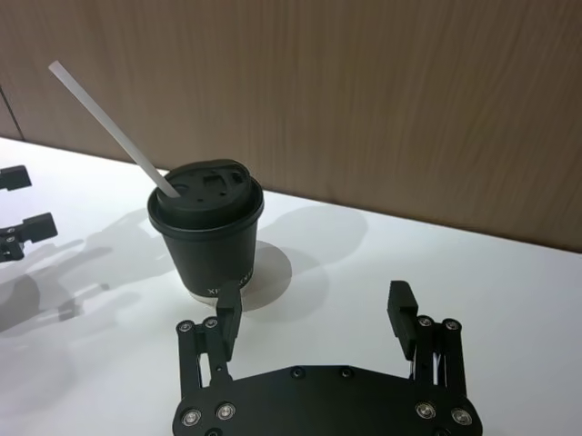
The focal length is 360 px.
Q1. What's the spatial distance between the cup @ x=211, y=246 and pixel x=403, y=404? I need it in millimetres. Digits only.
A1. 182

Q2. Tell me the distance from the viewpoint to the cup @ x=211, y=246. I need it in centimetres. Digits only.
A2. 25.8

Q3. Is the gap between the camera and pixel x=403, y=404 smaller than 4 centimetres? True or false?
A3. False

